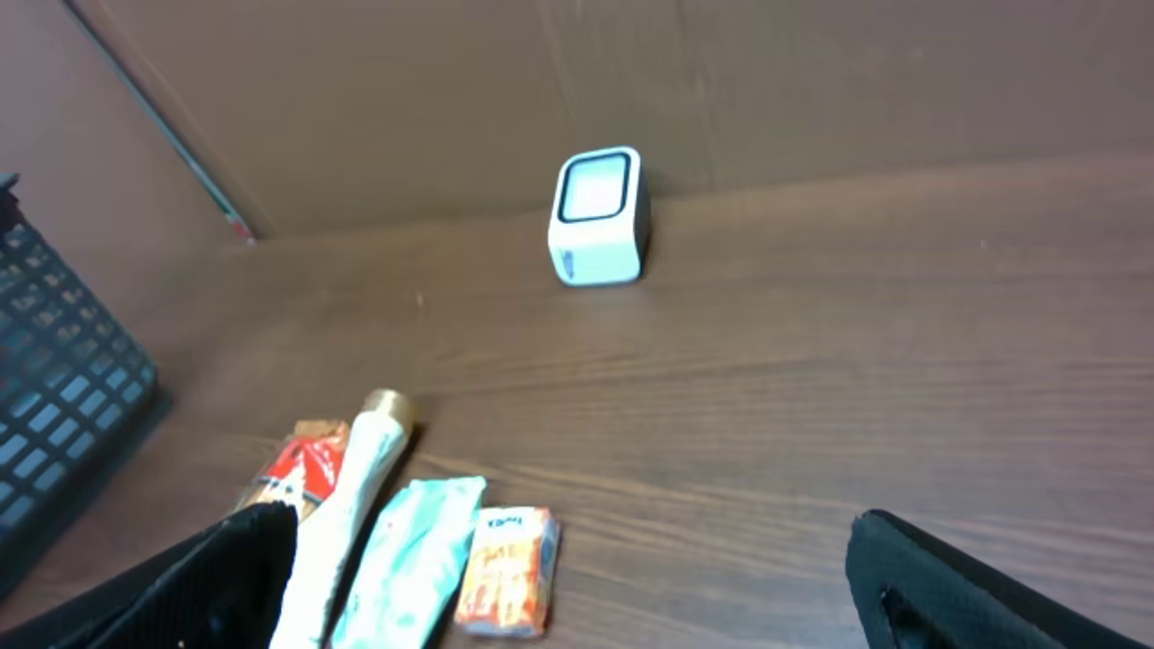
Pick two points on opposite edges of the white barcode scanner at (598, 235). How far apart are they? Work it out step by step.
Real size ~ 14.0 cm
Edge pixels: (598, 150), (598, 283)
Size in pixels = 283 - 150 = 133 px
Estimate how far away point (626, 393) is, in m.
0.474
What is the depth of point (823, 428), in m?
0.394
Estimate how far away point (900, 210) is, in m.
0.531
